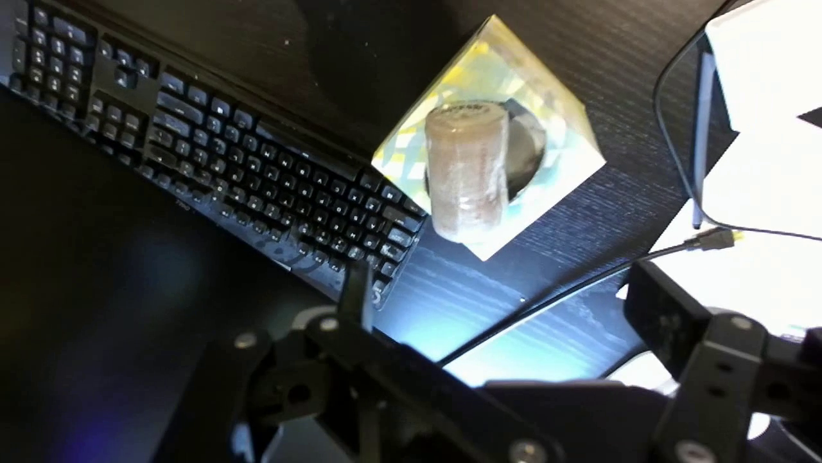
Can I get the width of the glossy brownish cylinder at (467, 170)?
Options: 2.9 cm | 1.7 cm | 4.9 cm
4.9 cm
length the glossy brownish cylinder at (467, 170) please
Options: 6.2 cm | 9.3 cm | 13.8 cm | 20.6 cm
9.3 cm
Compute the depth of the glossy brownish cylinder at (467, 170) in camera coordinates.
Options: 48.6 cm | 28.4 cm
28.4 cm
